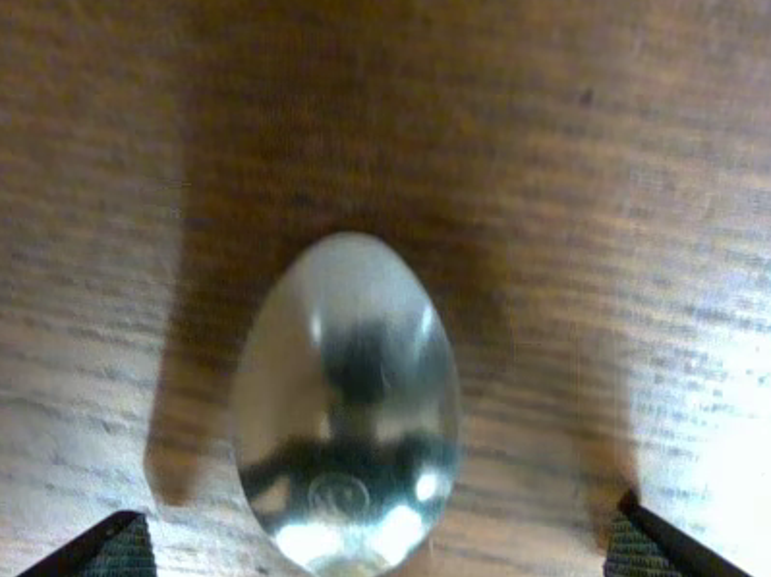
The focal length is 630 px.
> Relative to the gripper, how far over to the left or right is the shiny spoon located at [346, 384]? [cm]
Left by 0.3 cm.
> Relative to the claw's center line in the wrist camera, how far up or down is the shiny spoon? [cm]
Up by 3.3 cm.
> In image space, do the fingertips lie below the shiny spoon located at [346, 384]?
Yes.
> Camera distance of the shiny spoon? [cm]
Approx. 7.3 cm.
